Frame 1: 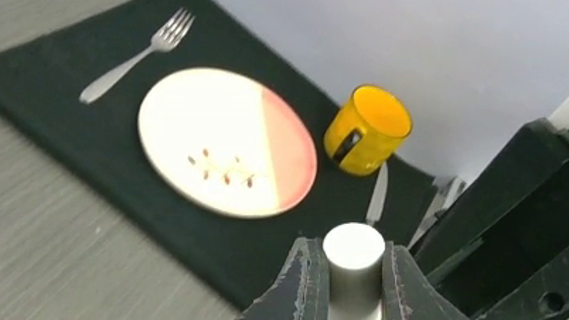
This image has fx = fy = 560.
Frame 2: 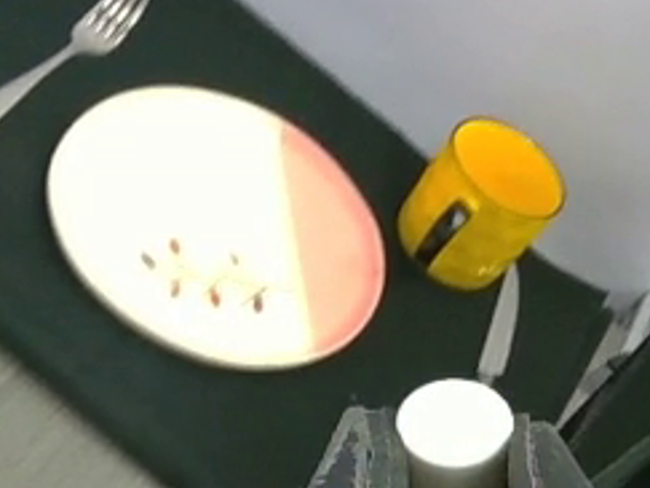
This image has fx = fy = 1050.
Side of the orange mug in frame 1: right.
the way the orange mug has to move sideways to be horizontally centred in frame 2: left.
